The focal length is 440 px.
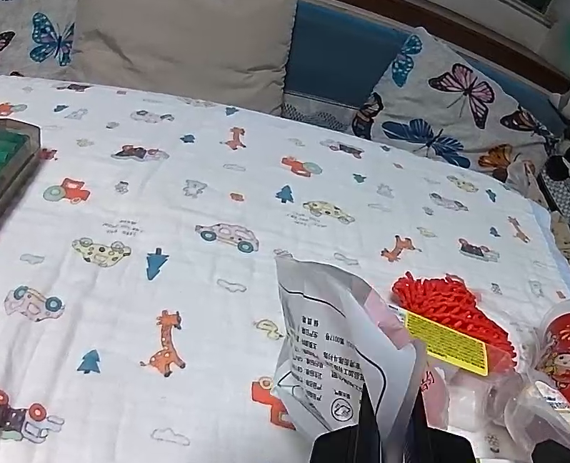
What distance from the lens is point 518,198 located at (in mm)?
588

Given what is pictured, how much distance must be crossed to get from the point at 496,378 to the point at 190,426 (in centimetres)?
19.7

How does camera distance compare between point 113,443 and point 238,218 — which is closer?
point 113,443

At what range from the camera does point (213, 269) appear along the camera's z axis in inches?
13.15

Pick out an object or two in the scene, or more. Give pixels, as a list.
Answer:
- white plastic bag (337, 345)

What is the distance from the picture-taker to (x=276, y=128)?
54.3cm

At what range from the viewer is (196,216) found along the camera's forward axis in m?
0.376

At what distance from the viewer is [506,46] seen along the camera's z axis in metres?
1.409

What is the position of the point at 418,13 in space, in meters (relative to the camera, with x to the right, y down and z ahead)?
(0.424, -0.781, 1.368)

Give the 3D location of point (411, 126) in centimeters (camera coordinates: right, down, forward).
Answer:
(33.3, -29.5, 115.0)

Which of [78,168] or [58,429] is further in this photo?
[78,168]

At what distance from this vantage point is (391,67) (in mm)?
1169

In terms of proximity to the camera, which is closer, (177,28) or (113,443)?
(113,443)

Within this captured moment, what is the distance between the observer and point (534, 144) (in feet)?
3.889

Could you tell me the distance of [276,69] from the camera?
1.126 m

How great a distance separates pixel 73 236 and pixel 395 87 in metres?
1.028

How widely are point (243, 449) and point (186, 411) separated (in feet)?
0.132

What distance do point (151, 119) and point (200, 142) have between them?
0.073 meters
